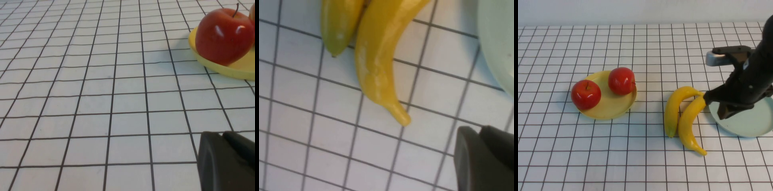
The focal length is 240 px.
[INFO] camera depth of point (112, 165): 0.257 meters
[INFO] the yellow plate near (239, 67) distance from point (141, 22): 0.236 meters
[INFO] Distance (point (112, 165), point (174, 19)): 0.382 meters
